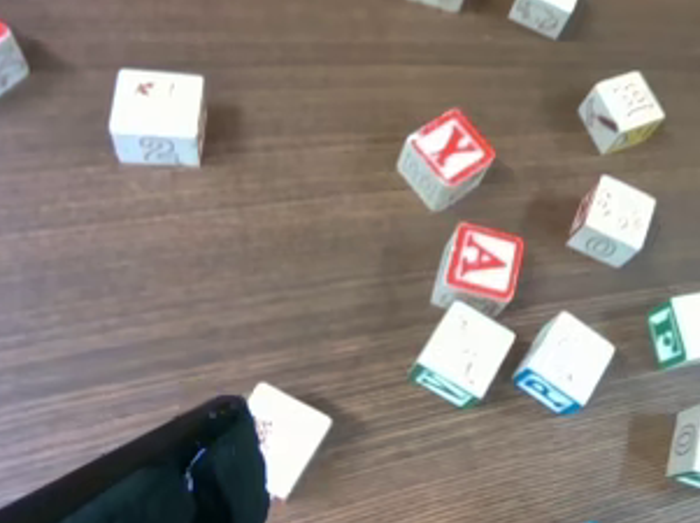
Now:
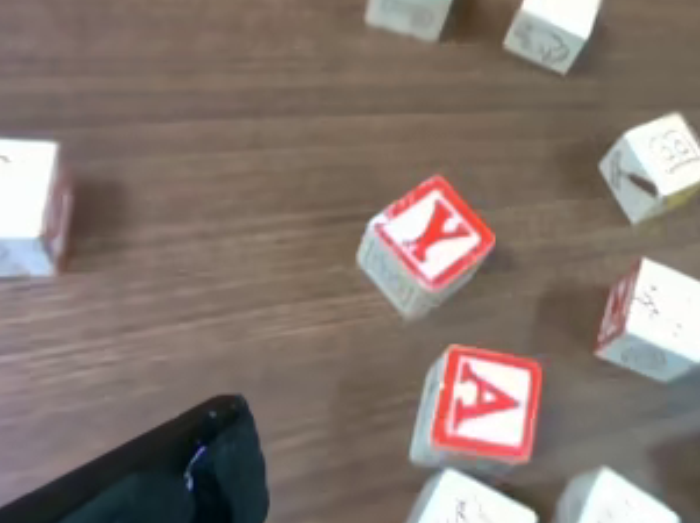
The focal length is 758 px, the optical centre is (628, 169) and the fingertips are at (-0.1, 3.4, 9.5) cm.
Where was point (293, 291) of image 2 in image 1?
[353, 186]
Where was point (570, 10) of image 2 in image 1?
out of view
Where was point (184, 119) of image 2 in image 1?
[278, 64]
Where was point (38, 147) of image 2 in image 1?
[191, 79]
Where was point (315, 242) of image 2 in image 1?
[368, 155]
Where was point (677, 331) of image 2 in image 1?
[624, 226]
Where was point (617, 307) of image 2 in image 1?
[583, 210]
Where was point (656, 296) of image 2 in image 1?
[610, 201]
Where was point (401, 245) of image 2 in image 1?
[428, 154]
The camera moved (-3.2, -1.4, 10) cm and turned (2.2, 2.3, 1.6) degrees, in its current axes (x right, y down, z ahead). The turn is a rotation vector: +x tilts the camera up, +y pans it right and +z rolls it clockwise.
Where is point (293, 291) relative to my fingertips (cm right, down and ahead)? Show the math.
Match in image 1: (353, 186)
Lens distortion: small
With the camera's turn undone = (353, 186) rotated by (-2.2, -2.3, -1.6) degrees = (319, 224)
Disparity in y = 224 - 291 = -67 px
Pixels from centre = 224 - 169 = 55 px
Depth = (focal length · move down - pixels from centre · move ahead) / disparity = (758 · (-1.4) - 55 · 10) / (-67) = (-1061.2 - 550) / (-67) = -1611.2 / (-67) = 24.0 cm
Right of the camera = (x - centre x) · depth / focal length = (293 - 628) · 24.0 / 758 = -10.6 cm
Down from the camera = (y - centre y) · depth / focal length = (291 - 169) · 24.0 / 758 = 3.9 cm
Offset = (right, down, depth) - fingertips = (-10.6, 3.9, 24.0) - (-0.1, 3.4, 9.5) = (-10.5, 0.5, 14.5) cm
Between the fingers? no
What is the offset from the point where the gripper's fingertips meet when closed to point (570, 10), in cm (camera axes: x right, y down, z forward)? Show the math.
Match in image 1: out of view, so can't triangulate
Depth ≈ 31.0 cm
Right of the camera = (x - centre x) · depth / focal length = (570 - 628) · 31.0 / 758 = -2.4 cm
Down from the camera = (y - centre y) · depth / focal length = (10 - 169) · 31.0 / 758 = -6.5 cm
Offset = (right, down, depth) - fingertips = (-2.4, -6.5, 31.0) - (-0.1, 3.4, 9.5) = (-2.3, -9.9, 21.5) cm
Between the fingers? no
